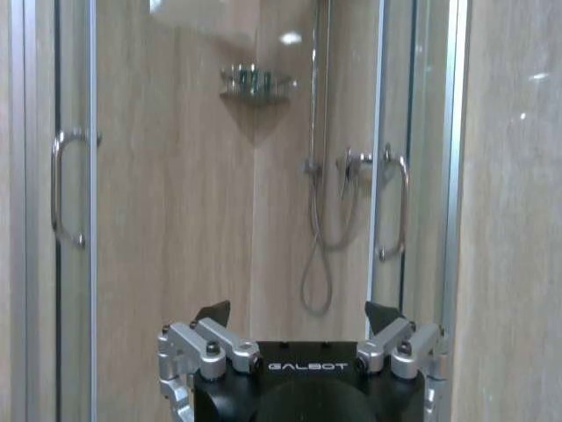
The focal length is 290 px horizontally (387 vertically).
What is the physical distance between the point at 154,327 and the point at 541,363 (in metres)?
1.15

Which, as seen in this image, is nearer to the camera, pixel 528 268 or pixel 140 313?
pixel 528 268

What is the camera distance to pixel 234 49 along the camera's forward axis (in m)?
1.27

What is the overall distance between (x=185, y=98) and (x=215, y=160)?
0.719ft

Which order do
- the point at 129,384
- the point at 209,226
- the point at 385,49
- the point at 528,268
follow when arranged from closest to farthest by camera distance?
the point at 385,49 < the point at 528,268 < the point at 129,384 < the point at 209,226

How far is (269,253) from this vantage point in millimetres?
1298

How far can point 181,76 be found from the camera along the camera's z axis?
3.600ft

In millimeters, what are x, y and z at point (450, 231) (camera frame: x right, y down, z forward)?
(472, 28, 806)

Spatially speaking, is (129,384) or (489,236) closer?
(489,236)

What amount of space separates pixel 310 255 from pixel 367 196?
0.29 meters

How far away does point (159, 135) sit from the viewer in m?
1.04

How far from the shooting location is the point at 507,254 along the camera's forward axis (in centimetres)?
74.2

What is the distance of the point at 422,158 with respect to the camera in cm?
87.6

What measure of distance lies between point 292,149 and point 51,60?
0.82m

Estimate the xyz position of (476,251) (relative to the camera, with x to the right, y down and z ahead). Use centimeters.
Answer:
(53.2, 7.0, 78.6)

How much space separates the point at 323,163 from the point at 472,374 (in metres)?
0.70

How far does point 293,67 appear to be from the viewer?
4.061 feet

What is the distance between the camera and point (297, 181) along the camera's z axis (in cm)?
121.2

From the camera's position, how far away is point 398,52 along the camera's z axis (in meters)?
0.53

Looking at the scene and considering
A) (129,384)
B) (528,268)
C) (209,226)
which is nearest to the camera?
(528,268)

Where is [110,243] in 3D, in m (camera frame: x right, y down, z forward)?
(-0.563, 0.060, 0.923)

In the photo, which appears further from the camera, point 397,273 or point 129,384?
point 129,384

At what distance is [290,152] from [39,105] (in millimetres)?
835
